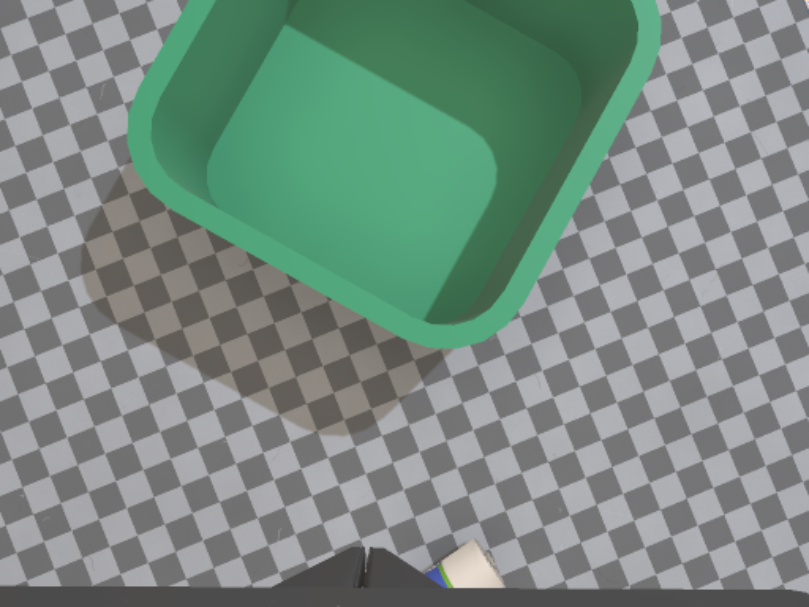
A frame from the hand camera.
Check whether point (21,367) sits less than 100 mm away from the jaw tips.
No.
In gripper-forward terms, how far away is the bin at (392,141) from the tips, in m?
0.134 m more.
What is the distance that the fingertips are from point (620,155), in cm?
The fingertips are 20.8 cm from point (620,155).
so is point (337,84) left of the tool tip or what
Yes.
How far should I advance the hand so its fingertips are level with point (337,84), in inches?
5.3 in forward.
